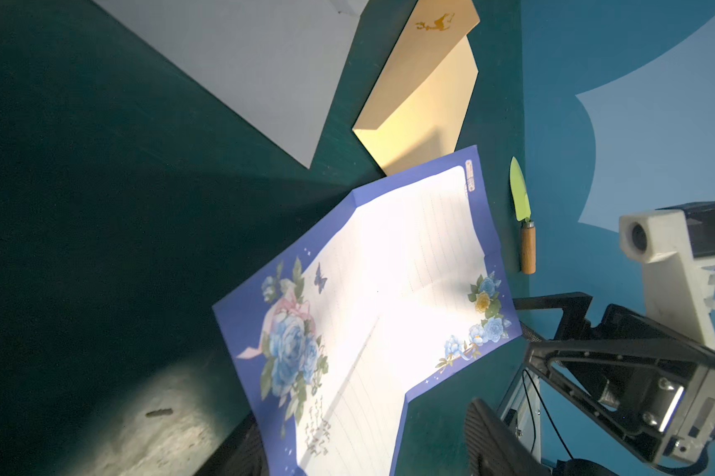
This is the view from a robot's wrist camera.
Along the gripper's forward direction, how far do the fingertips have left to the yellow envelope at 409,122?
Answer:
17.5 centimeters
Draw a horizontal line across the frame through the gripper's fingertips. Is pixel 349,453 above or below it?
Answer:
Below
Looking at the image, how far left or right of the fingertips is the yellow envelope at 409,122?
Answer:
Right: 3.1 centimeters
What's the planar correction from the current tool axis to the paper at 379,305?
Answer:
Right: 0.6 centimeters, then down: 3.9 centimeters
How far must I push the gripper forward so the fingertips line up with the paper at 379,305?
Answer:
9.8 centimeters
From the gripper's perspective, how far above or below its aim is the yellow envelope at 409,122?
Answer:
Up: 6.9 centimeters
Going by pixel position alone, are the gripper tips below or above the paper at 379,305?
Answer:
Below
